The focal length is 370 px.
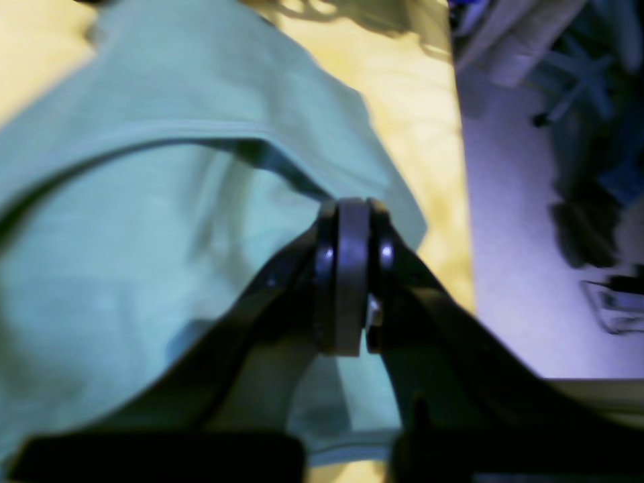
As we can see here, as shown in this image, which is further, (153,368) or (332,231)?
(153,368)

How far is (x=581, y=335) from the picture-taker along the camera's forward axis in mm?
1203

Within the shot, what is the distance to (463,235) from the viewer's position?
246 millimetres

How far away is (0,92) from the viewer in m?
0.180

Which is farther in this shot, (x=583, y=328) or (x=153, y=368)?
(x=583, y=328)

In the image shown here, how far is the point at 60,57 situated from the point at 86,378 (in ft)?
0.529

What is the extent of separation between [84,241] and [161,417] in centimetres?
13.1

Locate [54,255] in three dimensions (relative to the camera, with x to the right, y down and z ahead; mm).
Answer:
(-108, 6, 155)

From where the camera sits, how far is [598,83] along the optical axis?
1519 mm

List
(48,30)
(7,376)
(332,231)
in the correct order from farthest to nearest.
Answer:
1. (48,30)
2. (7,376)
3. (332,231)

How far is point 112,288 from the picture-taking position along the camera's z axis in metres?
0.156

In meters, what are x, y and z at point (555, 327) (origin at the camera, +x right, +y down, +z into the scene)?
(0.796, 0.295, 1.184)

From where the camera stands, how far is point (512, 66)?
3.825 feet

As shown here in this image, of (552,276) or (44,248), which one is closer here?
(44,248)

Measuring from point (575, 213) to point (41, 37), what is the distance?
153.4cm

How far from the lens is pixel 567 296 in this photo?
123.7 centimetres

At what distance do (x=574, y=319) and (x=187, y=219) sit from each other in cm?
144.3

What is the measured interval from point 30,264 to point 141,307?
4.6cm

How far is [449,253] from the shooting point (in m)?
0.238

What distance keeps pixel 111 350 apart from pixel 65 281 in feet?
0.110

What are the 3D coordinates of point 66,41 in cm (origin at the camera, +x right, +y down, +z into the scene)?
(-13.3, -10.5, 19.9)

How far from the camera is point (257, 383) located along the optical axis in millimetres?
70

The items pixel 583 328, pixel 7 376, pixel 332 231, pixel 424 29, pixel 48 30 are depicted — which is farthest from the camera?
pixel 583 328
